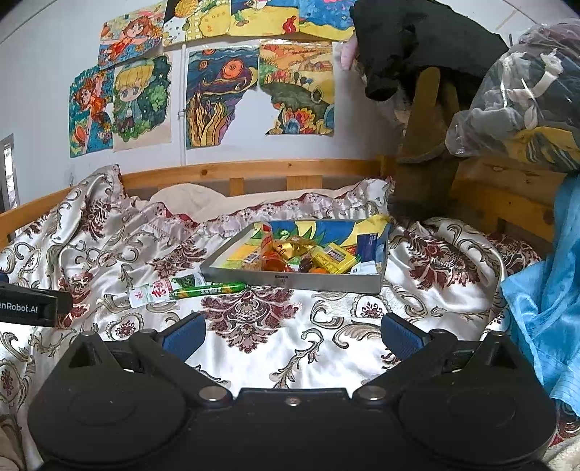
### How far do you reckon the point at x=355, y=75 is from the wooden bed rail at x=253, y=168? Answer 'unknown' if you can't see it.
507mm

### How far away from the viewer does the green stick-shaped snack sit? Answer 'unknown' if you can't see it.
471mm

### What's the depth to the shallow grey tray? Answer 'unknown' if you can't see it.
460mm

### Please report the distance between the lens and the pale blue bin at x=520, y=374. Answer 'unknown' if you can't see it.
unknown

